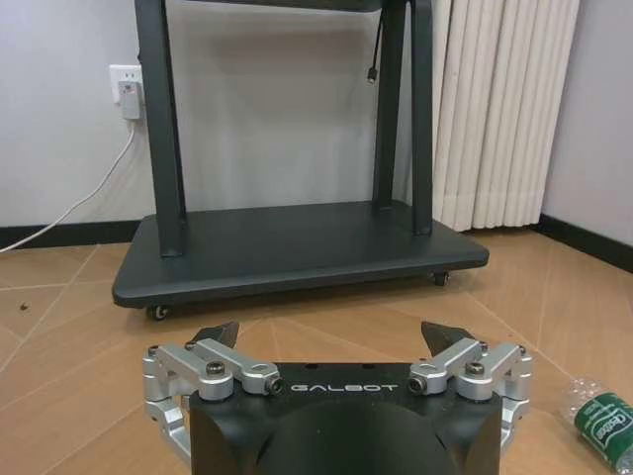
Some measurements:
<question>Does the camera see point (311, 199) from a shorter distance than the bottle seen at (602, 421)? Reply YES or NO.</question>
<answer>NO.</answer>
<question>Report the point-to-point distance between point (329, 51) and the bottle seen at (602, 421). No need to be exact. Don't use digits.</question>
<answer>Ninety-two centimetres.</answer>
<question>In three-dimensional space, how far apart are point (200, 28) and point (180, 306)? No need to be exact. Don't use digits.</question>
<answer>Sixty-four centimetres.</answer>
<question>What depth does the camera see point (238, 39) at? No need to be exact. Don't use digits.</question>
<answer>Ninety-two centimetres.</answer>
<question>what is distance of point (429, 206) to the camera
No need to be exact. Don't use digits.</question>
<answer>Eighty-five centimetres.</answer>
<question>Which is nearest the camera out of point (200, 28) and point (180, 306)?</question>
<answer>Point (180, 306).</answer>
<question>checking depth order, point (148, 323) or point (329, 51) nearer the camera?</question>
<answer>Point (148, 323).</answer>
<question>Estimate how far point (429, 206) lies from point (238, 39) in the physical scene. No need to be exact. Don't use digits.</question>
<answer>Sixty centimetres.</answer>
